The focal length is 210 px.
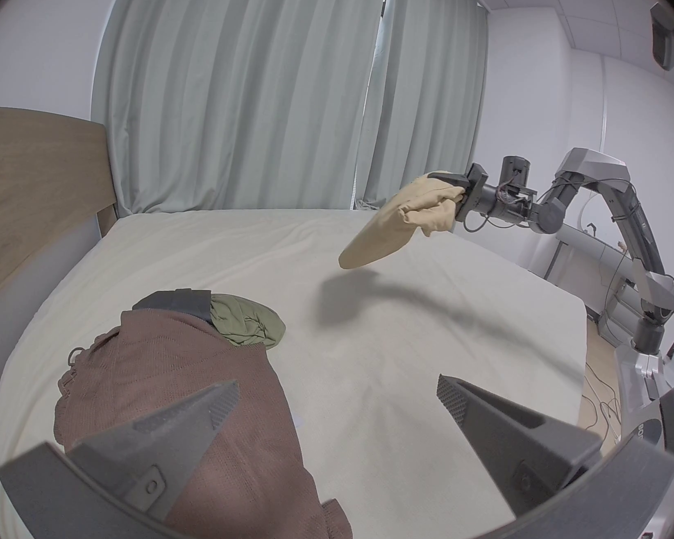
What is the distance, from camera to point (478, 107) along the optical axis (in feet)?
5.10

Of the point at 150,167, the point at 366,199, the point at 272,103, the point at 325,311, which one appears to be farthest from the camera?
the point at 366,199

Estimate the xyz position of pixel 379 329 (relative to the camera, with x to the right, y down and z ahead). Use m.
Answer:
(0.084, 0.117, 0.405)

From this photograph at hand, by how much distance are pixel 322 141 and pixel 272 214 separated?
55.7 cm

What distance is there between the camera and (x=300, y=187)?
126.5 cm

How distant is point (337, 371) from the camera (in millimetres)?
305

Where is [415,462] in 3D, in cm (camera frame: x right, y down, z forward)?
(9.4, 22.9, 18.7)

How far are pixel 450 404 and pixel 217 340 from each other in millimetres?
289

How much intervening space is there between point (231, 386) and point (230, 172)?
1.24m

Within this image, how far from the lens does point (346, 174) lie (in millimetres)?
1365

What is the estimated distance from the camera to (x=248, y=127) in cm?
94.7

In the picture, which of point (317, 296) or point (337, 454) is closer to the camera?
point (337, 454)

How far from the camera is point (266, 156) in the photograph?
107.5 cm

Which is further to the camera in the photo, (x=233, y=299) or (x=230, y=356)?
(x=233, y=299)

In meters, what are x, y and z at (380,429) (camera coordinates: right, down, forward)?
(0.057, 0.204, 0.227)

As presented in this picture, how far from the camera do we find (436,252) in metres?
0.89

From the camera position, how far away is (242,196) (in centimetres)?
111.2

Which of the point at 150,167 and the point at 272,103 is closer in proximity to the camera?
the point at 150,167

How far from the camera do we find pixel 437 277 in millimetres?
647

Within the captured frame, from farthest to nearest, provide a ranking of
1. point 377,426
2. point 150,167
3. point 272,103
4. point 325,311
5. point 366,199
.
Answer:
point 366,199 > point 272,103 > point 150,167 > point 325,311 > point 377,426

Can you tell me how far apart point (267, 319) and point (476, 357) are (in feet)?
1.33

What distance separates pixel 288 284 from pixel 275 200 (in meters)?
0.90

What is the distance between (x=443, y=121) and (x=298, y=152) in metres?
1.29
